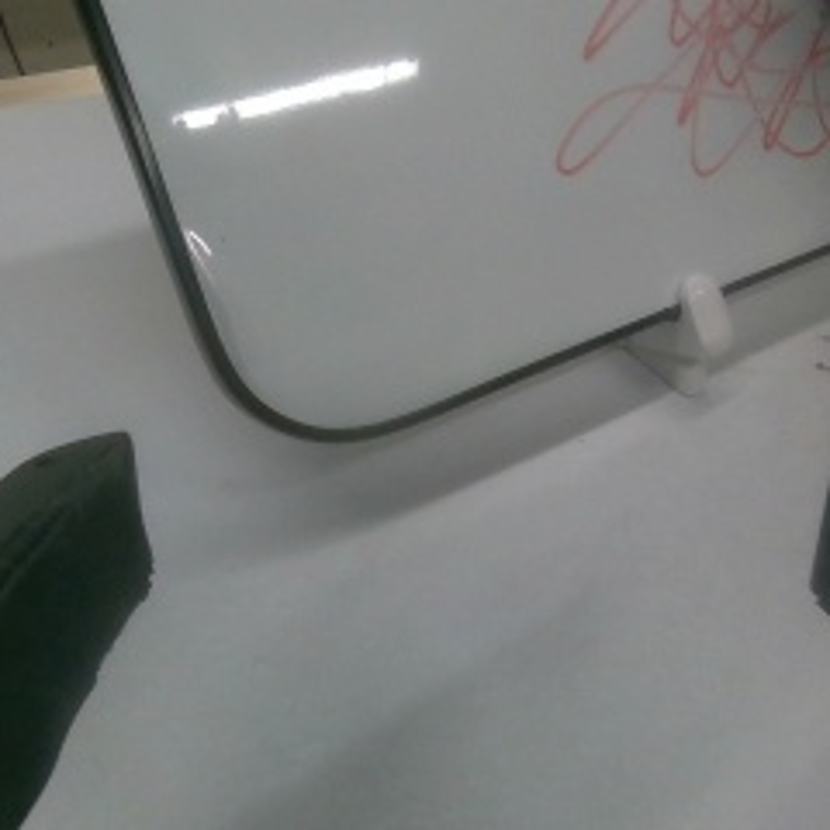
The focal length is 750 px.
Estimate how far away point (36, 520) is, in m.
0.071
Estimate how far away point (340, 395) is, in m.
0.169
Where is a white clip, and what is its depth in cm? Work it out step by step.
Pixel: (686, 340)
Edges: (658, 372), (724, 302)
Size in the image = sqrt((724 - 658)^2 + (372 - 302)^2) = 96 px
Real size: about 2.8 cm
Depth = focal length * real size / size in the image = 750 * 2.8 / 96 = 21.9 cm
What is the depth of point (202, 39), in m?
0.158
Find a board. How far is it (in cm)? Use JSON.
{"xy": [447, 178], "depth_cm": 17.9}
